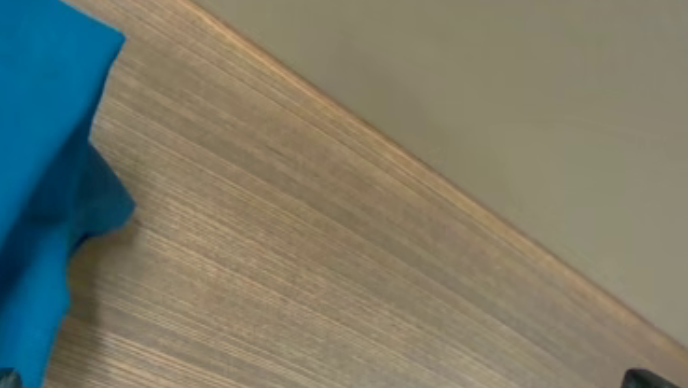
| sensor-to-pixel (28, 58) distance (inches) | 9.4 |
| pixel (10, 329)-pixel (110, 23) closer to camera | pixel (10, 329) |
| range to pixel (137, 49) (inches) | 16.6 |
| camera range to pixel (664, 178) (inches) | 17.9 |
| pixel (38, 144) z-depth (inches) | 9.3 |
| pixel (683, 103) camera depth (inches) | 15.4 |
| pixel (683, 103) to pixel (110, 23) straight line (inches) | 15.2 |
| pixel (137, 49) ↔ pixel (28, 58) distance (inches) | 7.4 |
